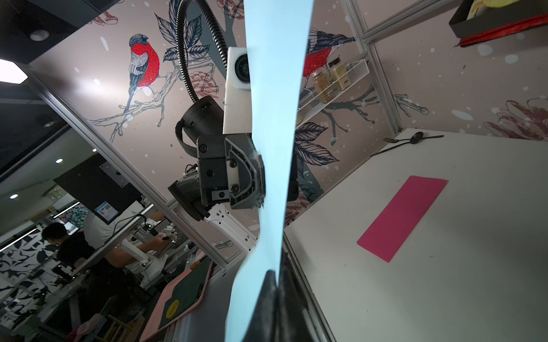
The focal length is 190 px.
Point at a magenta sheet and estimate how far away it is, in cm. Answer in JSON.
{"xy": [387, 233], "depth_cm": 55.2}
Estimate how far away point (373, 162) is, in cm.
82.4
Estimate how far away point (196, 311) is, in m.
0.761
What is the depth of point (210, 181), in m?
0.181
